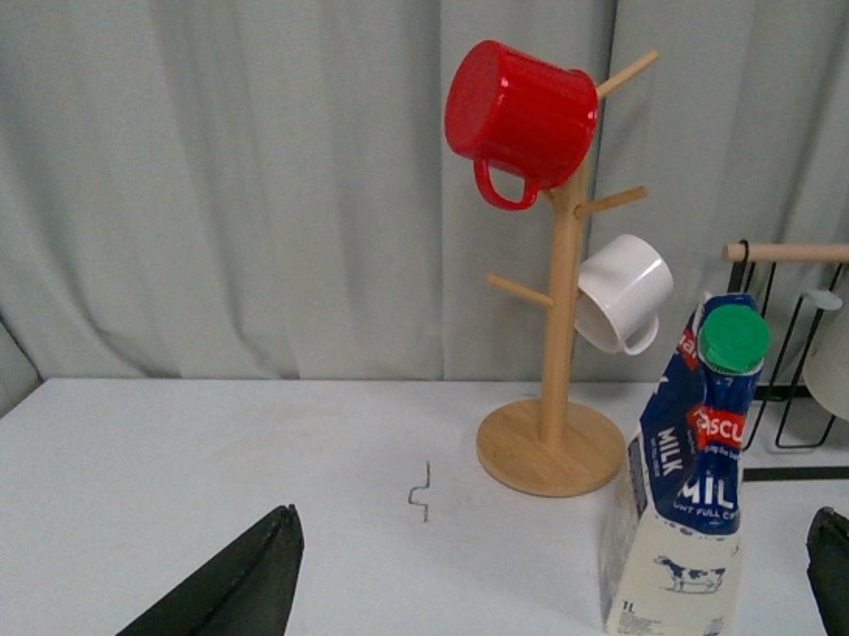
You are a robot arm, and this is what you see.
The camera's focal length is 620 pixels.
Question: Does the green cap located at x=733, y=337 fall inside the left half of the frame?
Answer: no

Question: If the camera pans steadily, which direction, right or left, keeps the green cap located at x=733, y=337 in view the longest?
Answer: right

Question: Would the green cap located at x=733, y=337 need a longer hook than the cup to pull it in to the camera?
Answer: no

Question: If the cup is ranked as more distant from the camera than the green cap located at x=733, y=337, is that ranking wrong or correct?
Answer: correct

